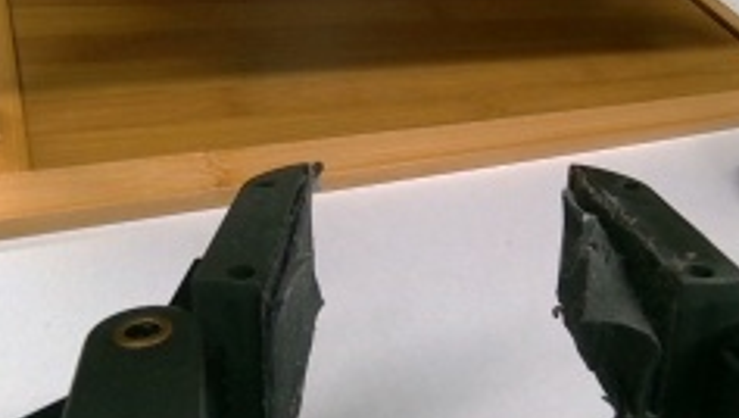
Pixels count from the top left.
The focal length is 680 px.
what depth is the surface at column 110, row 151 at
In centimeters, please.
Around 24.4 cm.
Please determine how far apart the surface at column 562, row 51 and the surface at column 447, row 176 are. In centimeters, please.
Around 13.4 cm.
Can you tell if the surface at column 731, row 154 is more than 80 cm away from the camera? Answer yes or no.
No.
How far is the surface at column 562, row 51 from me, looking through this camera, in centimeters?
Around 36.8 cm.
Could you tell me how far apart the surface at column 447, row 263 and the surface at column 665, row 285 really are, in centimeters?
Around 17.4 cm.
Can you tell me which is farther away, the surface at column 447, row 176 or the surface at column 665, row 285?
The surface at column 447, row 176.
